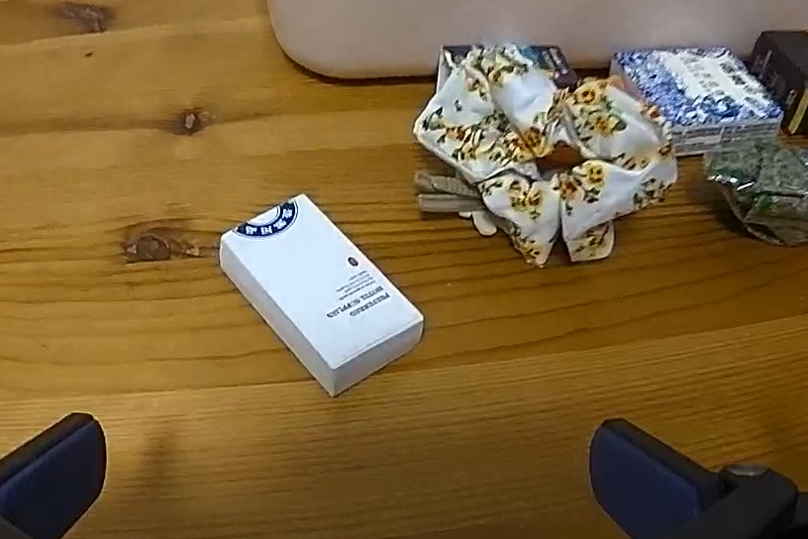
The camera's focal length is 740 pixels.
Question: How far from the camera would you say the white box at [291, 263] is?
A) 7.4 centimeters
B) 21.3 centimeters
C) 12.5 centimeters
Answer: B

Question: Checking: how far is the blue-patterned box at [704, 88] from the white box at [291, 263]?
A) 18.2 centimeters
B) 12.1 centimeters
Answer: A

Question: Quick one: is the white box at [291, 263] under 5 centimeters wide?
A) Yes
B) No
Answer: A

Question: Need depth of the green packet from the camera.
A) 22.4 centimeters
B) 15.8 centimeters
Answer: A

